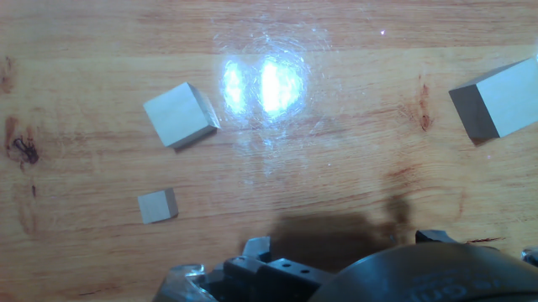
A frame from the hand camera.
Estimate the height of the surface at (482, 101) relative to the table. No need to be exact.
56 mm.
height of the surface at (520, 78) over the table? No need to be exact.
60 mm.
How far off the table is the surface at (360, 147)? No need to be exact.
0 mm.
